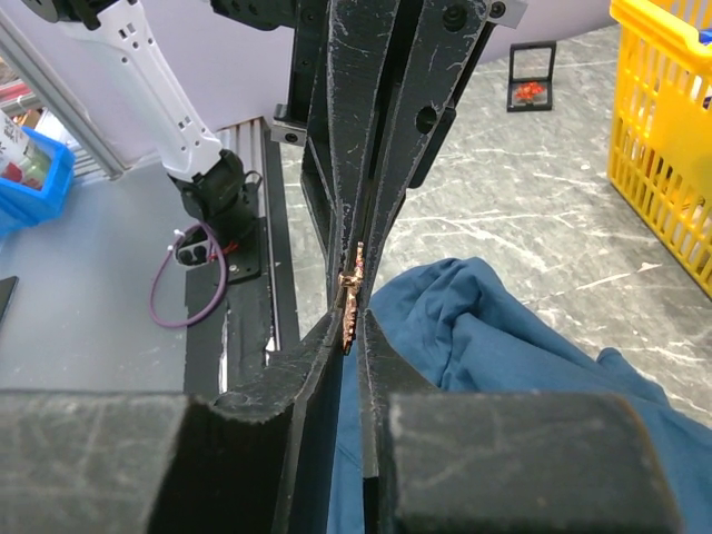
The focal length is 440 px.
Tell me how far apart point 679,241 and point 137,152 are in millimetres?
900

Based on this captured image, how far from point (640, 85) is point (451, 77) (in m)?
0.406

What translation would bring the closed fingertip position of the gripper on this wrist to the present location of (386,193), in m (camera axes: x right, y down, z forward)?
(0.013, -0.045, 0.011)

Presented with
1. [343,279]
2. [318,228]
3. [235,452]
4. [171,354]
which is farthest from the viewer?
[171,354]

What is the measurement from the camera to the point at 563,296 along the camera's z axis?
499 millimetres

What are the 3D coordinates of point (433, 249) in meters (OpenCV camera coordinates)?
(0.091, -0.020, 0.578)

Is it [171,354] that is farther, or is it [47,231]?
[47,231]

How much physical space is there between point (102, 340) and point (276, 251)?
0.269 m

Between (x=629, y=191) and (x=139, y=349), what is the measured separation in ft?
2.178

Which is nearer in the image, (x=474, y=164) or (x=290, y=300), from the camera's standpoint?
(x=290, y=300)

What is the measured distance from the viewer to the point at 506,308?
42.2 centimetres

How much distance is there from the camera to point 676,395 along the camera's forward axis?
41.3 cm

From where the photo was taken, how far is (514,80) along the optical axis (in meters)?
0.741

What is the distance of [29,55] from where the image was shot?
678 millimetres

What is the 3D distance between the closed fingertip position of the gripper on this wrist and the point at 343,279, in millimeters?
16

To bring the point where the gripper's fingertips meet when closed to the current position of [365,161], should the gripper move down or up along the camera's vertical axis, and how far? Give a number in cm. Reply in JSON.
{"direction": "up", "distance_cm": 5.5}

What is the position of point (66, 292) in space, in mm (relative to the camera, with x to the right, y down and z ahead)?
(-468, 43, 679)

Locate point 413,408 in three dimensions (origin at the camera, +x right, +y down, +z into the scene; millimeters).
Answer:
(4, 13, 39)

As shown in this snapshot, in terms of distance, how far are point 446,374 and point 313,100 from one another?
344mm

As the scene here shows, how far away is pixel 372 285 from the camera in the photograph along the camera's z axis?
0.169 m

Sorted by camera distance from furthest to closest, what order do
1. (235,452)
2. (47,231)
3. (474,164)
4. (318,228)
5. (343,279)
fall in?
1. (47,231)
2. (474,164)
3. (318,228)
4. (343,279)
5. (235,452)

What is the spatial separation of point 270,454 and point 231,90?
33.80 inches

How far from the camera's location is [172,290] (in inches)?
24.85

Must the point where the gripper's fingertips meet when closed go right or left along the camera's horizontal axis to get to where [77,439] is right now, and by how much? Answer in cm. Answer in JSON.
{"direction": "left", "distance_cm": 1.6}

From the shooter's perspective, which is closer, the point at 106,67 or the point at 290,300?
the point at 106,67

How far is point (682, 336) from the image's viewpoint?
44.4cm

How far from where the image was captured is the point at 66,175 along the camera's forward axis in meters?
0.831
